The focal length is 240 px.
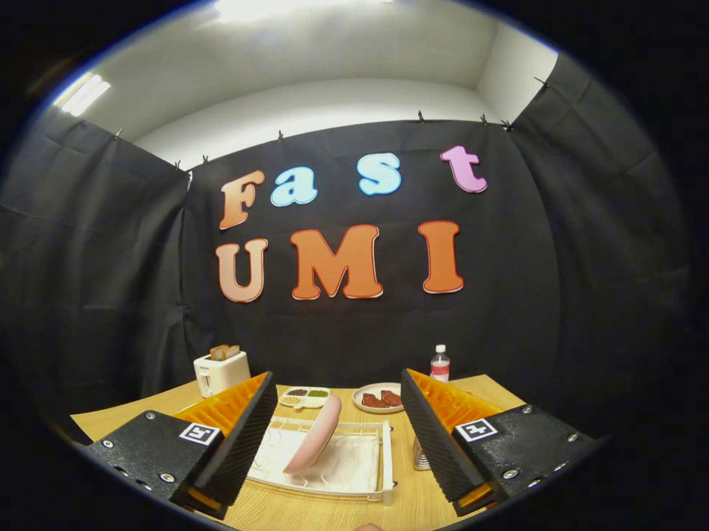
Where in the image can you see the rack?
(365,489)

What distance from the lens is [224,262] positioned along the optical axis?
38.31 inches

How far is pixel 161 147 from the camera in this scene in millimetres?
1595

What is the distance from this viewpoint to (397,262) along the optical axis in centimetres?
86.6

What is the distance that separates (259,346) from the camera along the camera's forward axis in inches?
33.91

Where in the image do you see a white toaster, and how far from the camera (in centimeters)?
[219,372], 54.4 centimeters

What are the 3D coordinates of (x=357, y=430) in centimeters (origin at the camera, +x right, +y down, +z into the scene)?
(1.5, 43.5, 43.4)

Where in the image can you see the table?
[329, 513]

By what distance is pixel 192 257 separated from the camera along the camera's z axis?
1.014 meters

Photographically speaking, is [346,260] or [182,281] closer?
[346,260]

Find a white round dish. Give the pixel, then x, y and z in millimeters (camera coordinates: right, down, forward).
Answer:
(357, 400), at (17, 452, 604)

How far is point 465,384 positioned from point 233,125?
236.9 cm

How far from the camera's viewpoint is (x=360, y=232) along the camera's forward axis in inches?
35.65

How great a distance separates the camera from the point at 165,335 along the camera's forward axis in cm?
81.8

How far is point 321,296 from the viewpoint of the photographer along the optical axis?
2.871ft

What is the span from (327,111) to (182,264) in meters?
1.473

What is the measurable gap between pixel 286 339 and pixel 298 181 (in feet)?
2.582

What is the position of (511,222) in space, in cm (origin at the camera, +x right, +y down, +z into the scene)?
(65.7, -21.1, 84.3)

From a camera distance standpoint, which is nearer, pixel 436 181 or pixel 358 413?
pixel 358 413

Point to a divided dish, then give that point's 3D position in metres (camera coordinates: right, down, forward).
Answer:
[305,396], at (-0.145, 0.464, 0.634)

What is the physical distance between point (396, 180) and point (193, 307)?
1145mm

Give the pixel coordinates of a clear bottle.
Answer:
(441,363)

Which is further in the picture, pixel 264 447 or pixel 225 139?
pixel 225 139
